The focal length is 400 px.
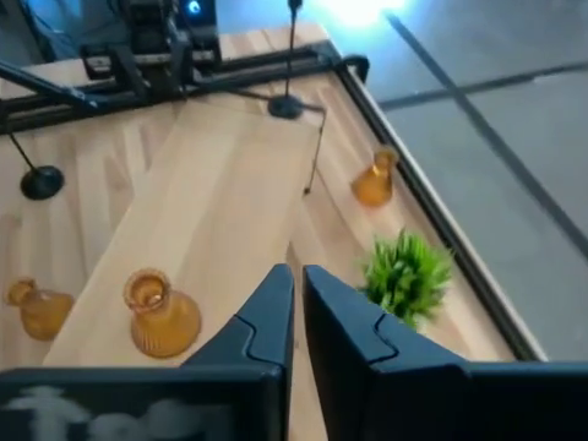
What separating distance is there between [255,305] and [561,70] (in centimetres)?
294.3

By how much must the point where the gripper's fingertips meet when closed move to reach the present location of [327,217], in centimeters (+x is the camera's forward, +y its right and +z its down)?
(55.0, 5.1, -2.3)

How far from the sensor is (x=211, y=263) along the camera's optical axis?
43.3 cm

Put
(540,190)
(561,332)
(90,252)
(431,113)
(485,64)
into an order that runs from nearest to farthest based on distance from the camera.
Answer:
(90,252), (561,332), (540,190), (431,113), (485,64)

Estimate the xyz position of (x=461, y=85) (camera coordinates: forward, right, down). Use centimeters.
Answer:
(226.1, 91.7, -74.7)

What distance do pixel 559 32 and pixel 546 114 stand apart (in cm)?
83.8

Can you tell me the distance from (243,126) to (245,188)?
10.6cm

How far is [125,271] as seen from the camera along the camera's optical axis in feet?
1.377

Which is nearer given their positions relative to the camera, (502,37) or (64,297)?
(64,297)

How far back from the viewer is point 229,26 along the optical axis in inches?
94.48

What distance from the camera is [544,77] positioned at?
236.3 cm

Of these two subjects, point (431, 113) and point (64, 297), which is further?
point (431, 113)

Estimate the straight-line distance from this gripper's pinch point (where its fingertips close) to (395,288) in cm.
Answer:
38.0

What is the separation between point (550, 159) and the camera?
201.4 cm

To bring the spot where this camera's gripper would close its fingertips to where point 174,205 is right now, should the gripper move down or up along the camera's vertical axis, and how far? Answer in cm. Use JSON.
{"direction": "up", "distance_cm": 3.6}

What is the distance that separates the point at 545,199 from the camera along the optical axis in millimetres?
1883

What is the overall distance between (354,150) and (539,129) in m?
1.824

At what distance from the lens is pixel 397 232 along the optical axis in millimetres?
655

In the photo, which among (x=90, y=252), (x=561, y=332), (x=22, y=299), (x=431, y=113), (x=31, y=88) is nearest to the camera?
(x=22, y=299)

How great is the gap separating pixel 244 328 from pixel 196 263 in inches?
14.77

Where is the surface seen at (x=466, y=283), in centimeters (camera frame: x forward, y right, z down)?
(61.7, 25.6, 9.4)

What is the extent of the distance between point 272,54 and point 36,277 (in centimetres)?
62.1

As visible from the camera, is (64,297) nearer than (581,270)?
Yes

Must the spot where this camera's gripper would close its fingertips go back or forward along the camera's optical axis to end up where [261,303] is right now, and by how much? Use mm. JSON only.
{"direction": "back", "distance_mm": 28}

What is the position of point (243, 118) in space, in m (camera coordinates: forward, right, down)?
(0.558, -0.072, -0.144)

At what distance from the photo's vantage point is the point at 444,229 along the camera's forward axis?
656mm

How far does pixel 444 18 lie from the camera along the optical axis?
260.8cm
